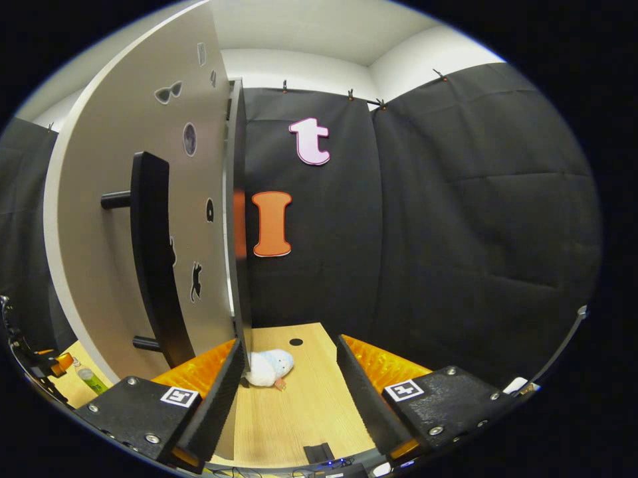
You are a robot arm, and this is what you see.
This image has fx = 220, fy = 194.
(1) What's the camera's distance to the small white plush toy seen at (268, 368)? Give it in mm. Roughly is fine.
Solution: ~406 mm.
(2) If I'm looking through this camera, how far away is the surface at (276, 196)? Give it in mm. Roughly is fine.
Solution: ~703 mm.
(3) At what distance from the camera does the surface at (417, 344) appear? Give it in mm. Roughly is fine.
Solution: ~681 mm.
